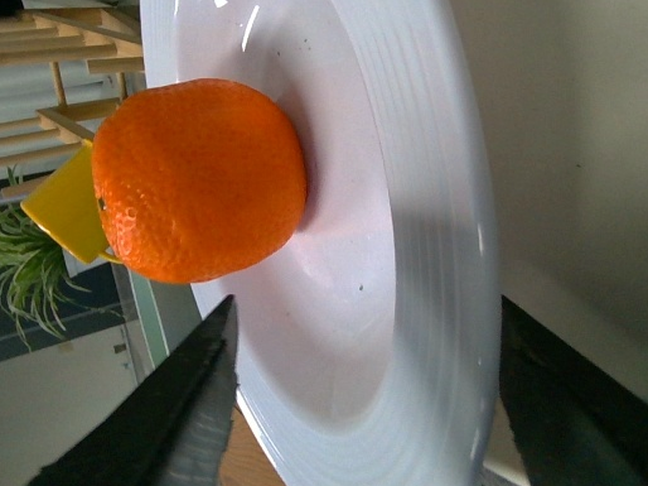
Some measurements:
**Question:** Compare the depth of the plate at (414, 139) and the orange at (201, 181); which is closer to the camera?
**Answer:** the plate

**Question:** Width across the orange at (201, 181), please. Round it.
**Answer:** approx. 6cm

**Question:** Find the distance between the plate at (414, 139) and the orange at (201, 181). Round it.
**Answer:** approx. 8cm

